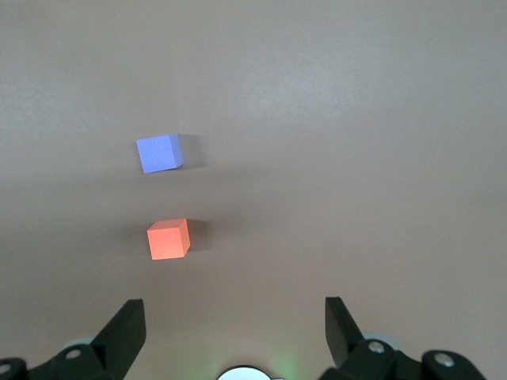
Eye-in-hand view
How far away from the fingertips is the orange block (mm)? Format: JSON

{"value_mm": 447}

